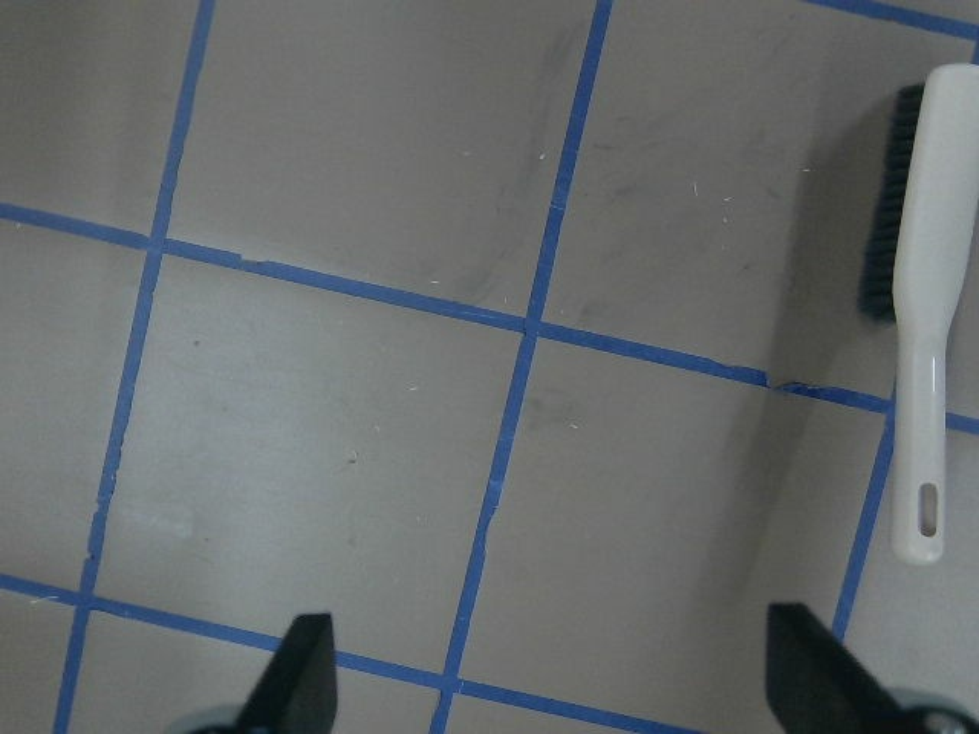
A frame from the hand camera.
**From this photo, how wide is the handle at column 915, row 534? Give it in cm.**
2.5cm, roughly.

